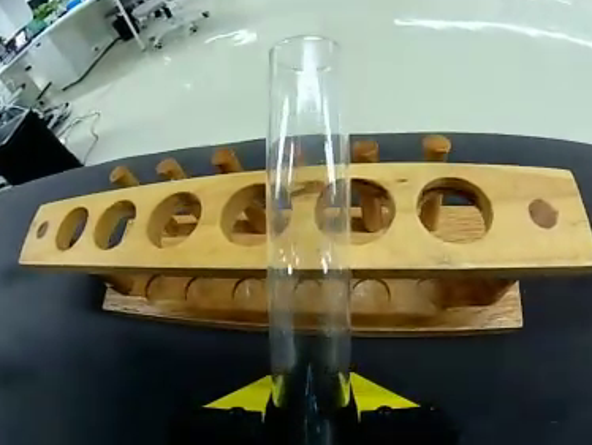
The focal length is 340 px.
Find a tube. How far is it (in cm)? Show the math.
Pixel: (307, 144)
Edges: (269, 318), (348, 317)
Span in the image = √((348 - 269)² + (318 - 317)²) = 79 px
Real span ≈ 2.1 cm
Distance = focal length × real span / span in the image = 340 × 2.1 / 79 = 9.0 cm
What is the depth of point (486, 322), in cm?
14.0
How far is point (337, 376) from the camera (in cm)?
8.7
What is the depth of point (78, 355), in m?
0.179
